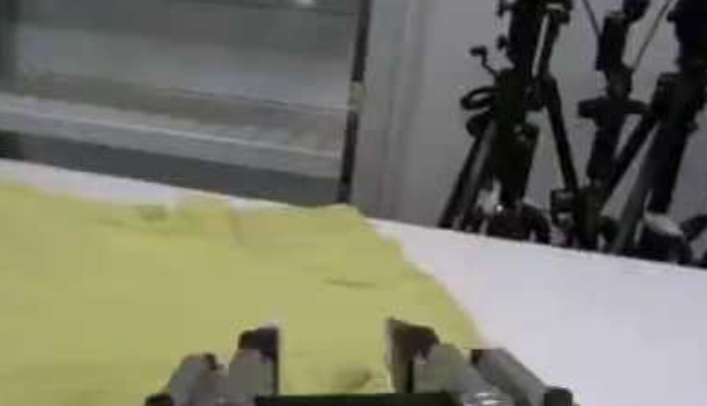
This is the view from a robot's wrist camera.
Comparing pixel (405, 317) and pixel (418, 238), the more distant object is pixel (418, 238).
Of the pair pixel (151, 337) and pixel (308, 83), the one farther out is pixel (308, 83).
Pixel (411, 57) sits 1.41 meters from the camera.
